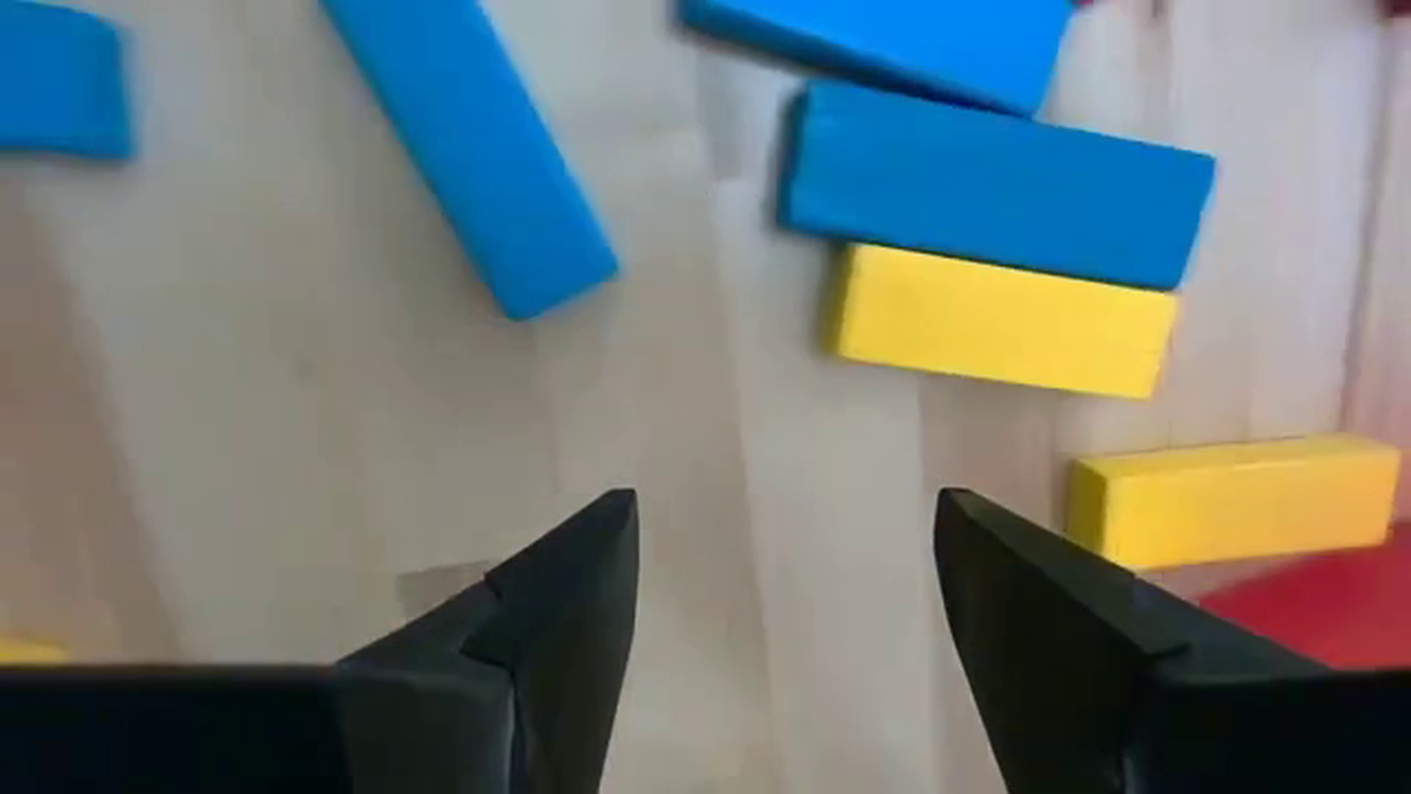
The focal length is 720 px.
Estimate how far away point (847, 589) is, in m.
0.18
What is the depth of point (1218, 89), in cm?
16.1
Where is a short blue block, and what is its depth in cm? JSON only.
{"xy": [962, 51], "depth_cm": 14.0}
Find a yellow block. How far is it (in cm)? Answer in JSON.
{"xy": [938, 312], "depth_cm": 15.2}
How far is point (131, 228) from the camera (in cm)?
14.6
